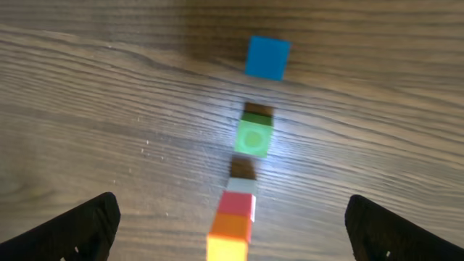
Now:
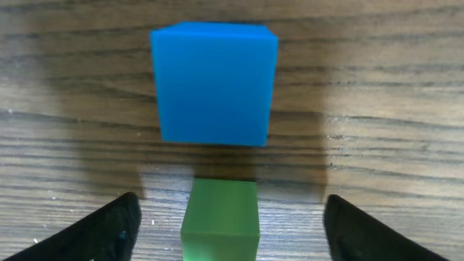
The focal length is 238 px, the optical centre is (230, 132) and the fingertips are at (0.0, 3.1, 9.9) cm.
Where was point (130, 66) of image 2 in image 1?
[229, 53]
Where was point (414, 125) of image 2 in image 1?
[349, 96]
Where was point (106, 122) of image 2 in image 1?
[211, 76]
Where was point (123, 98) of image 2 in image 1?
[223, 66]
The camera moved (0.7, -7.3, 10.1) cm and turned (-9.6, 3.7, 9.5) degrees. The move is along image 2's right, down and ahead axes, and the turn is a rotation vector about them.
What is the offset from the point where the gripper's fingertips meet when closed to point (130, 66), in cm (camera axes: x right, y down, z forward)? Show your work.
In image 1: (229, 53)
Lens distortion: small
Without the rotation = (229, 53) rotated by (9.6, -3.7, -9.5) degrees = (195, 8)
Disparity in x = 195 - 130 = 65 px
Pixels from centre = 195 - 230 = -35 px
Depth = (focal length · move right - pixels from centre · move ahead) / disparity = (238 · 0.7 - (-35) · 10.1) / 65 = (166.6 - (-353.5)) / 65 = 520.1 / 65 = 8.0 cm
Right of the camera = (x - centre x) · depth / focal length = (130 - 230) · 8.0 / 238 = -3.4 cm
Down from the camera = (y - centre y) · depth / focal length = (66 - 132) · 8.0 / 238 = -2.2 cm
From the fingertips = (right, down, depth) - fingertips = (-3.4, -2.2, 8.0) - (0.0, 3.1, 9.9) = (-3.4, -5.3, -1.9) cm
Would the fingertips close on that exact spot? no
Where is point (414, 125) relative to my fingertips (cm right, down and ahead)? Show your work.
In image 1: (349, 96)
Lens distortion: small
Without the rotation = (349, 96) rotated by (9.6, -3.7, -9.5) degrees = (324, 37)
Disparity in x = 324 - 414 = -90 px
Pixels from centre = 324 - 230 = 94 px
Depth = (focal length · move right - pixels from centre · move ahead) / disparity = (238 · 0.7 - 94 · 10.1) / (-90) = (166.6 - 949.4) / (-90) = -782.8 / (-90) = 8.7 cm
Right of the camera = (x - centre x) · depth / focal length = (414 - 230) · 8.7 / 238 = 6.7 cm
Down from the camera = (y - centre y) · depth / focal length = (125 - 132) · 8.7 / 238 = -0.3 cm
From the fingertips = (right, down, depth) - fingertips = (6.7, -0.3, 8.7) - (0.0, 3.1, 9.9) = (6.7, -3.4, -1.2) cm
Would the fingertips close on that exact spot? no
